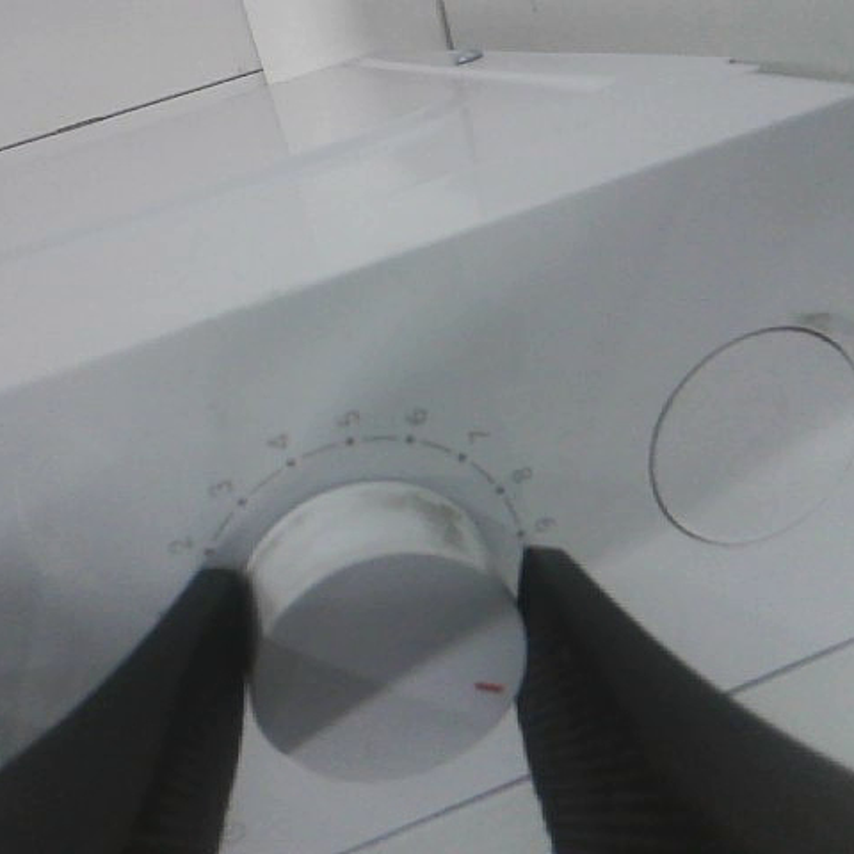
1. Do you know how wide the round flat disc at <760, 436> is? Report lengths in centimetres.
3.5 cm
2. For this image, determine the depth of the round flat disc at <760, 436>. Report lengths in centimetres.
13.3 cm
